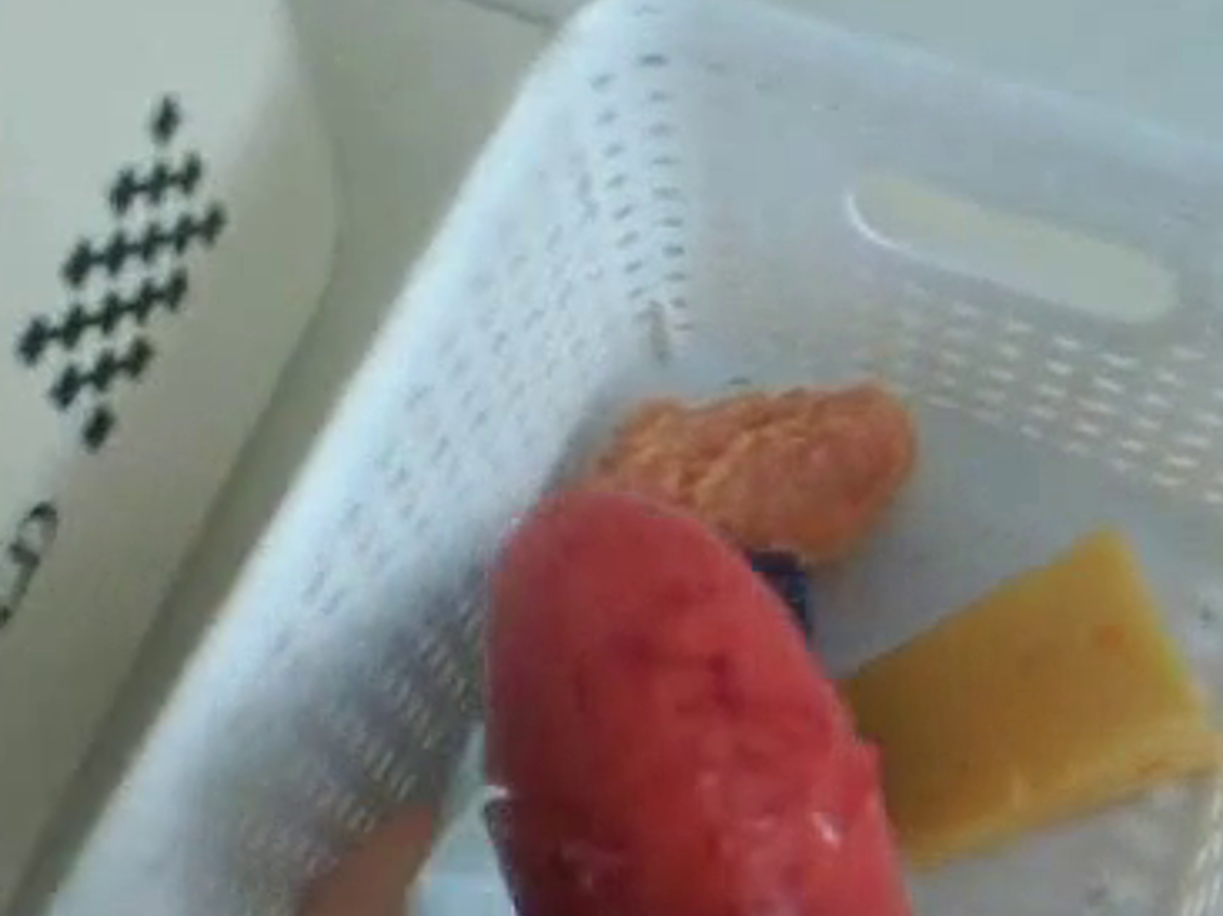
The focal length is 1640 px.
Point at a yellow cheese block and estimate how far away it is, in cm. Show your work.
Position in the image: (1044, 703)
Opposite edges: (973, 606), (1073, 814)
Apparent span = √((1073 - 973)² + (814 - 606)²) = 231 px
Real span ≈ 3.6 cm
Depth = focal length × real span / apparent span = 1640 × 3.6 / 231 = 25.6 cm
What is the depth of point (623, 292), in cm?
29.3
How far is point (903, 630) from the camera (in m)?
0.30
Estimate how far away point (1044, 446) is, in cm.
30.3
